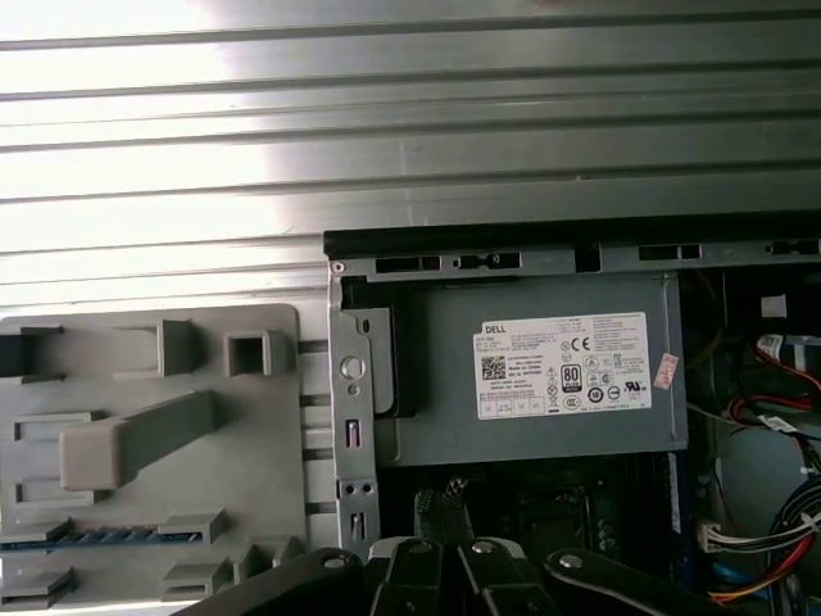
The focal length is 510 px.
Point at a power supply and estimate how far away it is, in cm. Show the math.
Location: (538, 385)
Opposite edges: (395, 370), (680, 355)
Apparent size = √((680 − 395)² + (370 − 355)²) = 285 px
True size ≈ 12.7 cm
Depth = focal length × true size / apparent size = 510 × 12.7 / 285 = 22.7 cm
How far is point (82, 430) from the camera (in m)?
0.231
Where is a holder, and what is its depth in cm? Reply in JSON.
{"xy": [276, 424], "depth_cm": 37.0}
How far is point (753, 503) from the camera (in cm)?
37.3
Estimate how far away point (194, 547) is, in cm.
36.3
